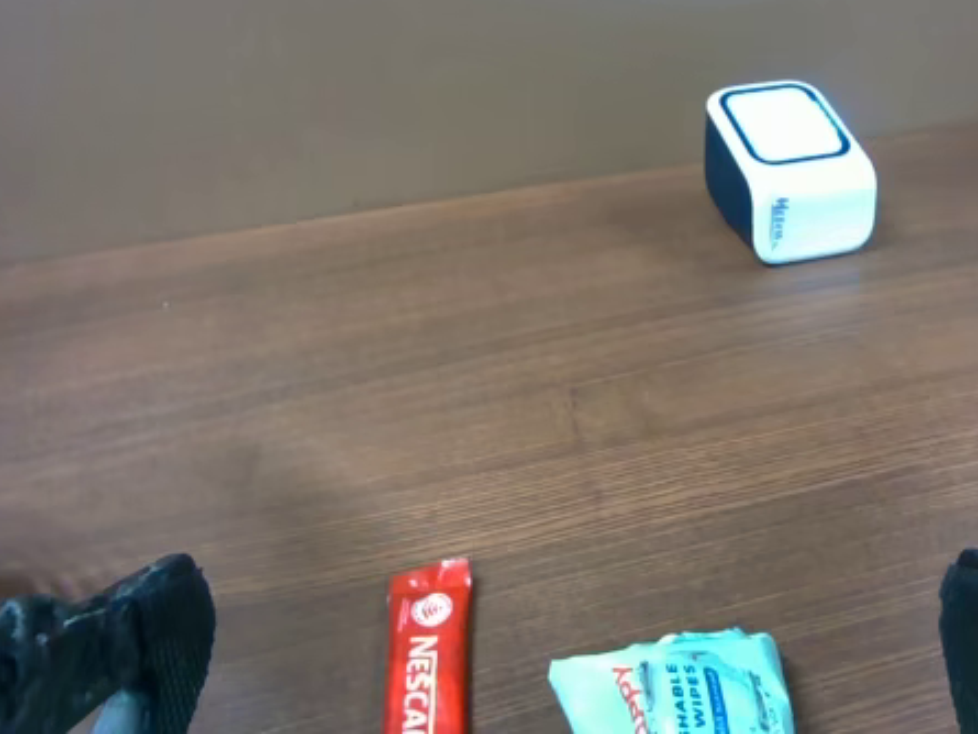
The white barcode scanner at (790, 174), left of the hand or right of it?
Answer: right
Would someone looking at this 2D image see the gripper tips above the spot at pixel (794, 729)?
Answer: yes
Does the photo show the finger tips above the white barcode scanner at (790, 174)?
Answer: no
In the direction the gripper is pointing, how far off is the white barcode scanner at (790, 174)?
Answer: around 38.7 cm
